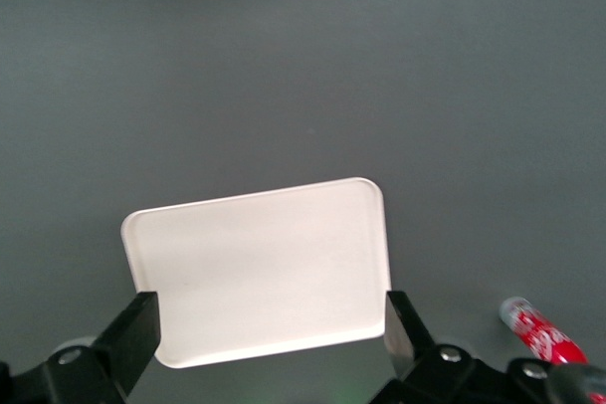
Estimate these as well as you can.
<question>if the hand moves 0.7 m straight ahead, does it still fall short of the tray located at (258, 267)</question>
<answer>nope</answer>
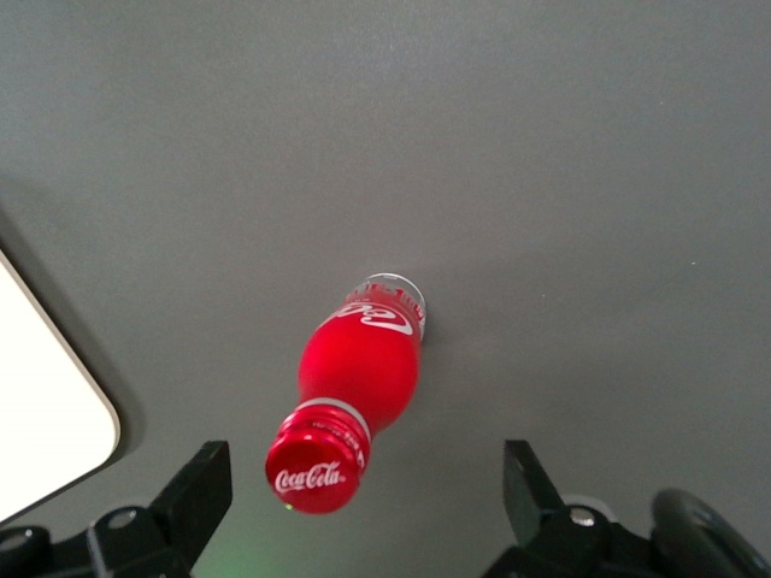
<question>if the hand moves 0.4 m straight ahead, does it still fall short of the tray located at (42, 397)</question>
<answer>nope</answer>
